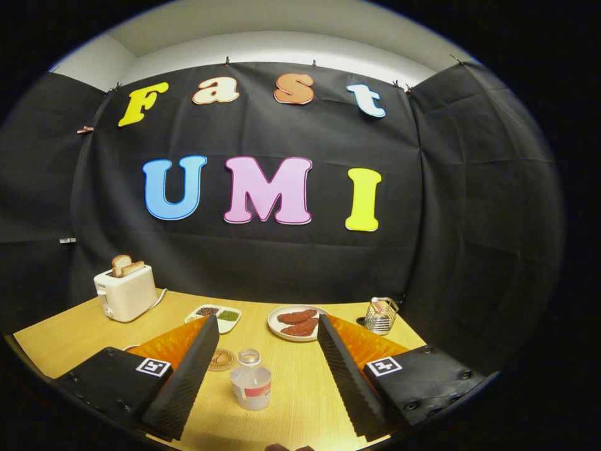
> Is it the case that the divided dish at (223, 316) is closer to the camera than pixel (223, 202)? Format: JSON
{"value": true}
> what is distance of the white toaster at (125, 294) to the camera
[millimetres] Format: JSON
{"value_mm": 402}
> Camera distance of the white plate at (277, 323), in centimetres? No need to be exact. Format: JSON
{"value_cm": 51}
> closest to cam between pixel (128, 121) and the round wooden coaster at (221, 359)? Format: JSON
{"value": "round wooden coaster at (221, 359)"}
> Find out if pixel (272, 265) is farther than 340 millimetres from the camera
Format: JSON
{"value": true}
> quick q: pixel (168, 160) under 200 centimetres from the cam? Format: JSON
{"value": true}
